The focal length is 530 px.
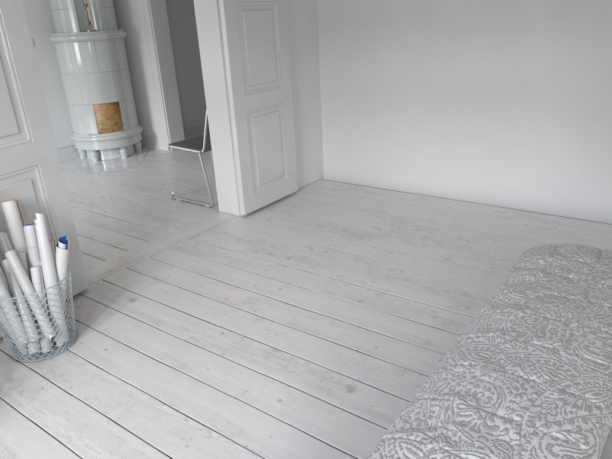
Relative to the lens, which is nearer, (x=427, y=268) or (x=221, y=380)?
(x=221, y=380)

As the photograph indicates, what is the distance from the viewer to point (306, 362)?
89.9 inches

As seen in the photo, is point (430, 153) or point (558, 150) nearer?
point (558, 150)

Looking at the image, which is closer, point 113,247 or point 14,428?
point 14,428

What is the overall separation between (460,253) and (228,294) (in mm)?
1410

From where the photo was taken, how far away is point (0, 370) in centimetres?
235

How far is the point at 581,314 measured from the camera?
4.66ft

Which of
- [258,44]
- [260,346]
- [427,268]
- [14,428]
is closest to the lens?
[14,428]

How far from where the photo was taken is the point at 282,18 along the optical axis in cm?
391

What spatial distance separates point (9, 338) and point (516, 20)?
353cm

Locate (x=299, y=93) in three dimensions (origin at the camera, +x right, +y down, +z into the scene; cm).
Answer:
(-5, -110, 434)

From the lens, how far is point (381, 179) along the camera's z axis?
450cm

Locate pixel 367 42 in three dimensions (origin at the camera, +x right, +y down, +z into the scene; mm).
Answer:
(485, -1453, 4152)

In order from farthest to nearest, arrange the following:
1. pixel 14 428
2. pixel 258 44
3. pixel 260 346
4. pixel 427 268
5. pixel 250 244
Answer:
pixel 258 44 → pixel 250 244 → pixel 427 268 → pixel 260 346 → pixel 14 428

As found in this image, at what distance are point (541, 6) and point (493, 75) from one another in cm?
50

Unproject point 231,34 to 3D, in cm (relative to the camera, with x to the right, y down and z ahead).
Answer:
(-49, -128, 352)

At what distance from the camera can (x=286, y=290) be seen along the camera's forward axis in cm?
289

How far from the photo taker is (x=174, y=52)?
6957 millimetres

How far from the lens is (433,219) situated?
3752mm

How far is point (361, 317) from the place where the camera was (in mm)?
2599

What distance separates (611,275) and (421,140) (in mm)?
2674

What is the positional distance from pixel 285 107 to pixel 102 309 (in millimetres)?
2112

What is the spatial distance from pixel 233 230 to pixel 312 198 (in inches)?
32.9
